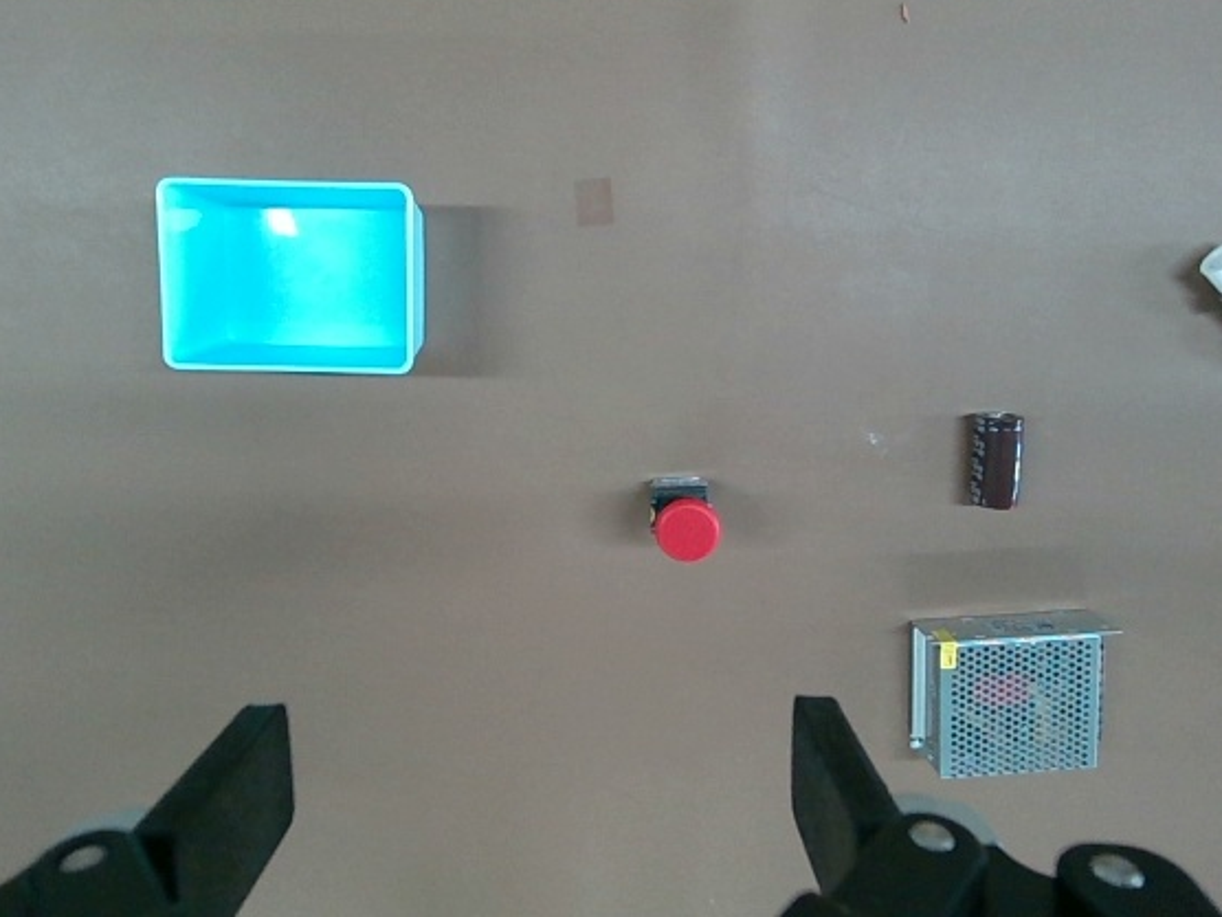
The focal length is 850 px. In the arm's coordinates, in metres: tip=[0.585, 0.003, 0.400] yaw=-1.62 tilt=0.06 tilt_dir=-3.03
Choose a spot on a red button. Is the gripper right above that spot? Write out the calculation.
Red button: pixel (689, 522)
Where the gripper would land: (579, 401)
Gap right in the image ≈ 0.066 m
Gap up in the image ≈ -0.063 m
Image right, in the arm's axes = (cos(yaw), sin(yaw)) = (cos(-1.62), sin(-1.62)) = (-0.049, -0.999)
Image up, in the arm's axes = (-sin(yaw), cos(yaw)) = (0.999, -0.049)
Move = gap right · image right + gap up · image up = 0.066 · (-0.049, -0.999) + (-0.063) · (0.999, -0.049) = (-0.066, -0.063) m
Goal = tip + move = (0.585, 0.003) + (-0.066, -0.063) = (0.519, -0.060) m
Length of the move = √((-0.066)² + (-0.063)²) = 0.091 m
Lined up (within 0.02 m)? 0.091 ≥ 0.02, so no
